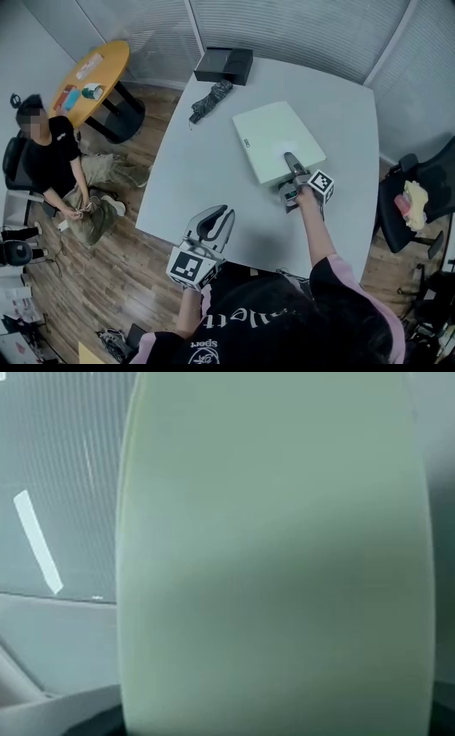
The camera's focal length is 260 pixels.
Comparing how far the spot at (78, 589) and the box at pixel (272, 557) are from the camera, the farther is the spot at (78, 589).
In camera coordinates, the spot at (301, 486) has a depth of 56 mm.
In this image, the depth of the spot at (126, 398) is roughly 614 mm.
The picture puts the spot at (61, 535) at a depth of 888 mm.
